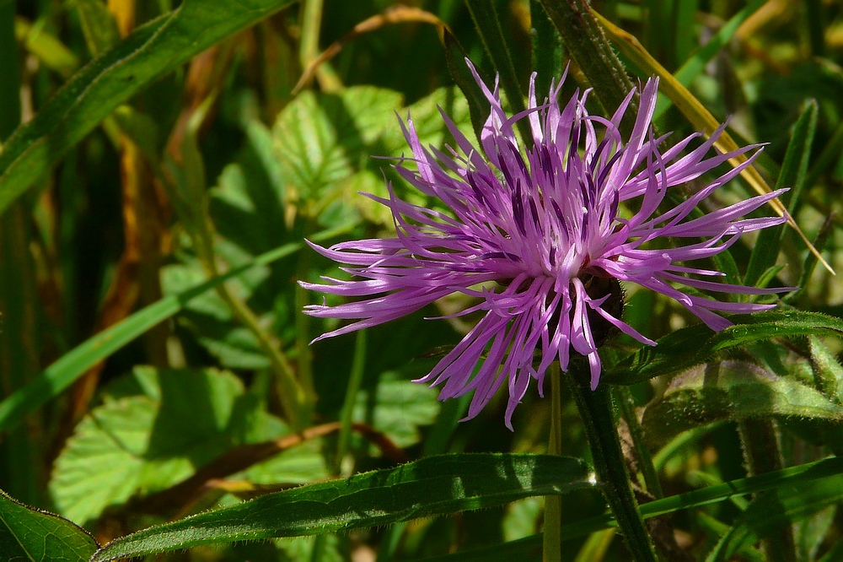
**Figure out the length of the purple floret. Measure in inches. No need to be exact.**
2 inches

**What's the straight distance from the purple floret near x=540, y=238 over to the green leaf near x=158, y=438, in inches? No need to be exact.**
3 inches

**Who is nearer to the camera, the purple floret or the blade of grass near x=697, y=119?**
the purple floret

